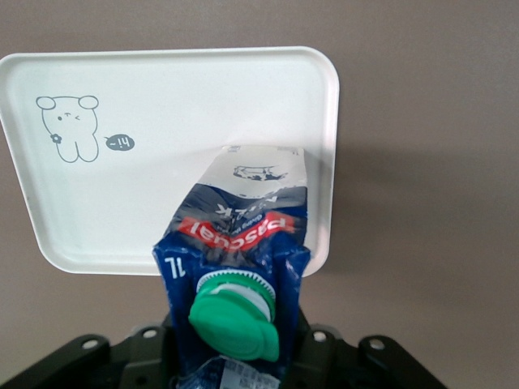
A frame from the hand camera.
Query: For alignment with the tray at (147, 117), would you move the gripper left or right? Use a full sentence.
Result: Relative to my fingers, the tray at (147, 117) is on my left.
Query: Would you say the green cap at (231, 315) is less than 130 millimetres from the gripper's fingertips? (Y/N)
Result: Y
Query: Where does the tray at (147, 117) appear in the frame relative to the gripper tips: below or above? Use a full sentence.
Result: The tray at (147, 117) appears above the gripper tips in the frame.
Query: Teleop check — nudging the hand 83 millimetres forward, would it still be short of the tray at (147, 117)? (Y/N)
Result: Y
